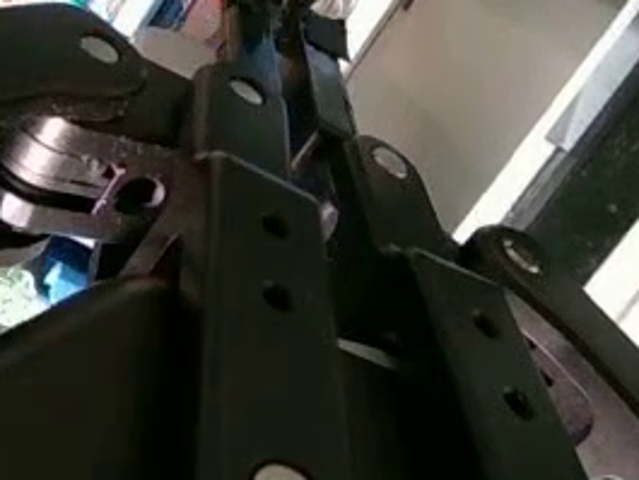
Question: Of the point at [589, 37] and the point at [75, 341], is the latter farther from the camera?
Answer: No.

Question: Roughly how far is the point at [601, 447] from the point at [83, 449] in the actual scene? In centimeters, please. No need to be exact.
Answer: 6 cm.

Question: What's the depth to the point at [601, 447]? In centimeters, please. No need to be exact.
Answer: 11 cm.

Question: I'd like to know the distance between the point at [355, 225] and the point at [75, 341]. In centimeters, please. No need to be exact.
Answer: 4 cm.

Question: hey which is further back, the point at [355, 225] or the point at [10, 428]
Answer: The point at [355, 225].

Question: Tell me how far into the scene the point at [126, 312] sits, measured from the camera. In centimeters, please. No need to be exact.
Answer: 8 cm.

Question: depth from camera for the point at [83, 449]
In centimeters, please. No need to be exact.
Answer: 7 cm.

